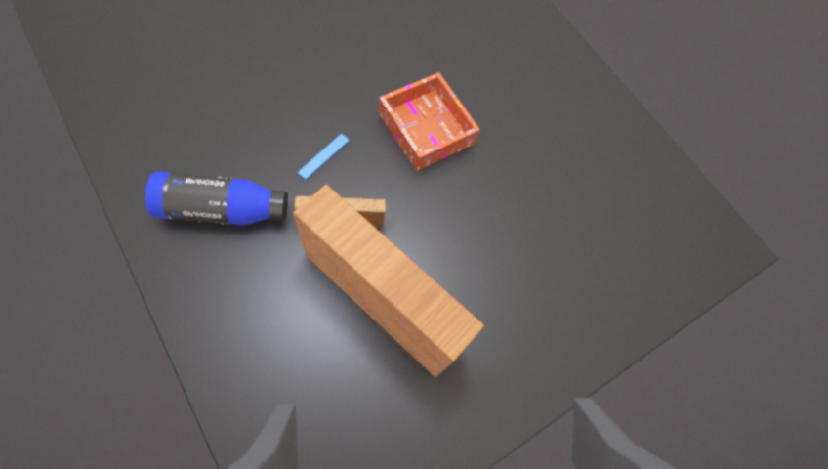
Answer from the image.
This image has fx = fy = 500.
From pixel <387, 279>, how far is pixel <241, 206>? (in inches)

7.0

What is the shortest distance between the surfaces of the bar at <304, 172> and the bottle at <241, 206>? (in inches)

1.4

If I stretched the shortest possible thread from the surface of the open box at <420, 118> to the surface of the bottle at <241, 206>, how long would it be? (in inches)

5.6

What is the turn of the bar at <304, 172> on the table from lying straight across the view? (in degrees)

50

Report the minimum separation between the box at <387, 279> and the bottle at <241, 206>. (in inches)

1.4

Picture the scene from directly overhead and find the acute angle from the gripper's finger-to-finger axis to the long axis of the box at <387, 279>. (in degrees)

43

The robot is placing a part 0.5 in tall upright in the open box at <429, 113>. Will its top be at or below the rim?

Yep.

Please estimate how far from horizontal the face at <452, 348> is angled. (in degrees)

0

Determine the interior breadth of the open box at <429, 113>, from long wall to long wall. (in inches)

2.8

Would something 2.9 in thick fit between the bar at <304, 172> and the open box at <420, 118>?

Nope.

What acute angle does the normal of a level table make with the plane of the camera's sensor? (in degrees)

67

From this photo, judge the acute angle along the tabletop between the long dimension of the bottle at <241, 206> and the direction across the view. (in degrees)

3

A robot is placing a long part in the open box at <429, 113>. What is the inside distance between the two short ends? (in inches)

3.1

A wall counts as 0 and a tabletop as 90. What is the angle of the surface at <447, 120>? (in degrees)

89

